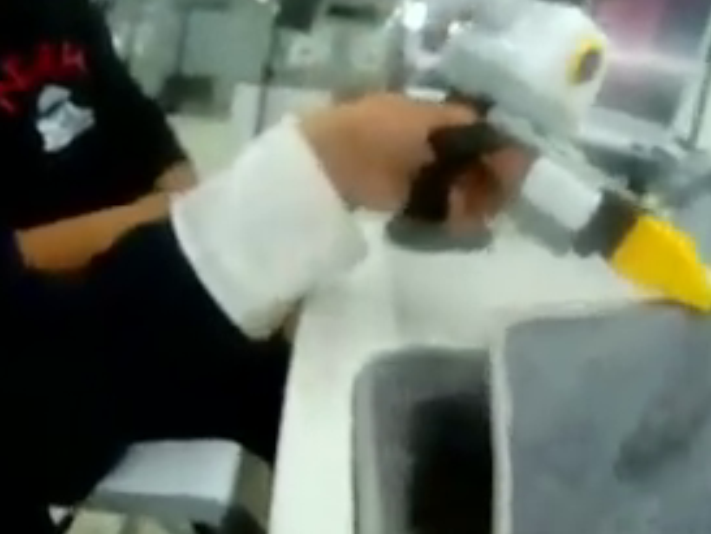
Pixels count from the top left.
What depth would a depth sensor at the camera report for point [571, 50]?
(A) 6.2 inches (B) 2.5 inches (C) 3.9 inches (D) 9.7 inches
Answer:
(D)
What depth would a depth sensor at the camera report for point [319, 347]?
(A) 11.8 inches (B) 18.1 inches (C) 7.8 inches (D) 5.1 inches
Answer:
(A)
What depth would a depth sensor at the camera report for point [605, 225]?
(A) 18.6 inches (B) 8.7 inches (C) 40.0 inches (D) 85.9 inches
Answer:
(B)
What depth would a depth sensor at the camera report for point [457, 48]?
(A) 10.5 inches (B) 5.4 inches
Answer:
(A)
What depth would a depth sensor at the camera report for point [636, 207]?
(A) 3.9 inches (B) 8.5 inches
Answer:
(B)
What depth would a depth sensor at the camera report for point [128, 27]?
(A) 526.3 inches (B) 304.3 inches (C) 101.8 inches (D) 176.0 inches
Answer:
(D)
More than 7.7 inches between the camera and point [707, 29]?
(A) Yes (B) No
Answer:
(A)
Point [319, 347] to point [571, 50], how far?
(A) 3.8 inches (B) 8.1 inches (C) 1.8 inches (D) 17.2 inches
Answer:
(B)
